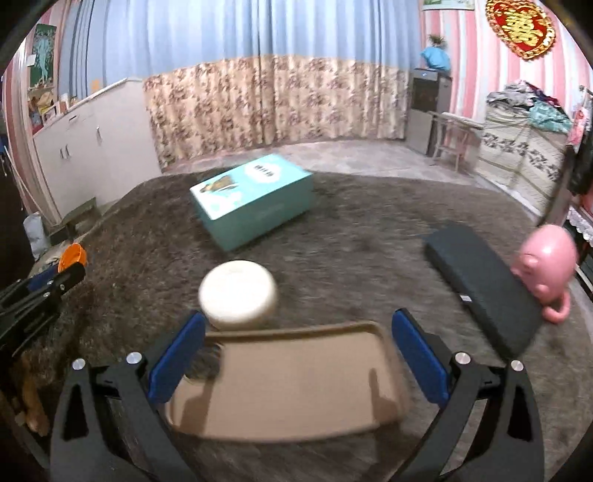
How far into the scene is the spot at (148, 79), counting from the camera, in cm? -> 125.7 centimetres
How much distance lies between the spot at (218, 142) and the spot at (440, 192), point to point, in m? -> 2.085 metres
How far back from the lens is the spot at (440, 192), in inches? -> 10.8 inches
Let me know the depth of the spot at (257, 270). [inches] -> 6.9 inches
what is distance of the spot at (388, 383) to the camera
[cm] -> 11.7 centimetres
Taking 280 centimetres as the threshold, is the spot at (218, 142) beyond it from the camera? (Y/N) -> N
